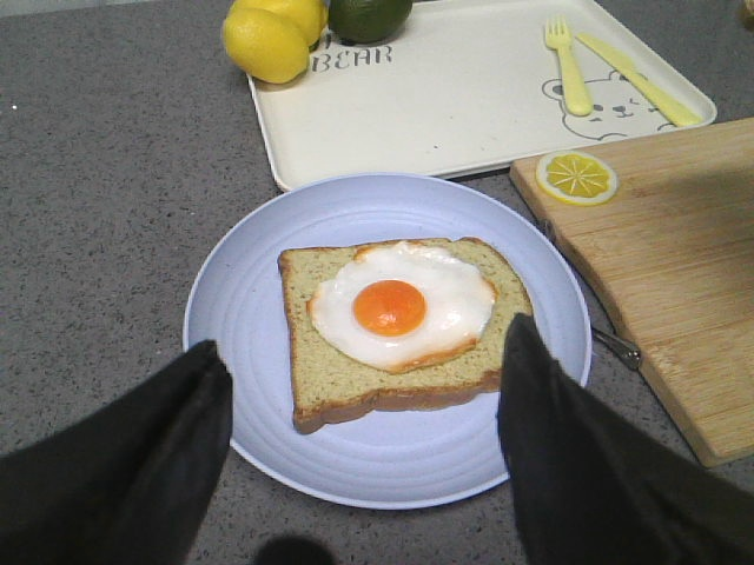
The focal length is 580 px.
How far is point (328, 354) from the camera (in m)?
0.309
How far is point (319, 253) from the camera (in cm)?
36.0
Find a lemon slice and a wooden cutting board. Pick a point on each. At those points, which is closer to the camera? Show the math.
Lemon slice: pixel (580, 179), depth ~ 41.5 cm
Wooden cutting board: pixel (663, 252), depth ~ 37.4 cm
Comparison: 37.4 < 41.5
Closer to the camera: wooden cutting board
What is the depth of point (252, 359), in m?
0.327
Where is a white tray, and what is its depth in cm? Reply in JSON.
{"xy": [456, 99], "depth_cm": 51.4}
